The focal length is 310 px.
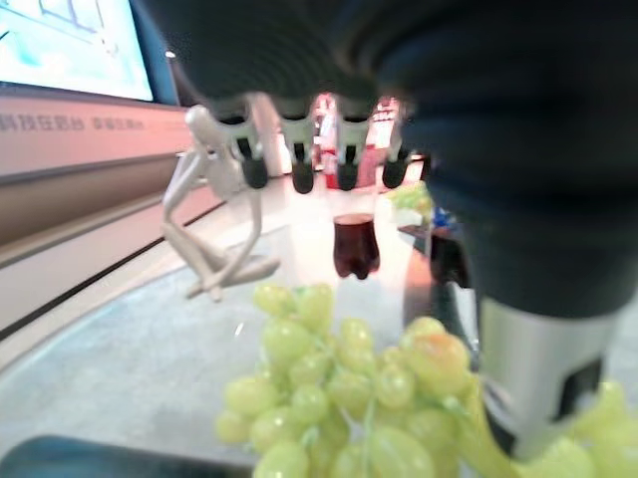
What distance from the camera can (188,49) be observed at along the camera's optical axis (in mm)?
64

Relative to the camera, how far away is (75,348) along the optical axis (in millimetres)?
312

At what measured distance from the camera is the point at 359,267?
36.5cm

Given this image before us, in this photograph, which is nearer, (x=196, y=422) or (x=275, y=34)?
(x=275, y=34)

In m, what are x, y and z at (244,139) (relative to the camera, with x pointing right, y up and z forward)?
(-0.034, 0.049, 0.133)

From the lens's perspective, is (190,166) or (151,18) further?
(190,166)

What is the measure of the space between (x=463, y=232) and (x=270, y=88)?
58 millimetres

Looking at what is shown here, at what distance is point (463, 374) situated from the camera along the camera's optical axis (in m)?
0.145

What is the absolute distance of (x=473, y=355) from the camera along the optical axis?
0.821 ft

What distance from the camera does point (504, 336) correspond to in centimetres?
6.6

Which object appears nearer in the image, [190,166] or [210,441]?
[210,441]

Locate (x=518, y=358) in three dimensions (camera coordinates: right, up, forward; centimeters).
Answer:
(4.1, -2.1, 6.6)

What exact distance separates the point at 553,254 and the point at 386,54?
0.043m

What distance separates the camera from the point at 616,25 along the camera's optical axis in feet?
0.109

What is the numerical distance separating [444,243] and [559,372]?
275 millimetres

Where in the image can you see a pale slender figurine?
(225, 175)

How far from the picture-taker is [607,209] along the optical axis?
4.3 cm

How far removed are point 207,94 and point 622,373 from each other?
11.38 inches
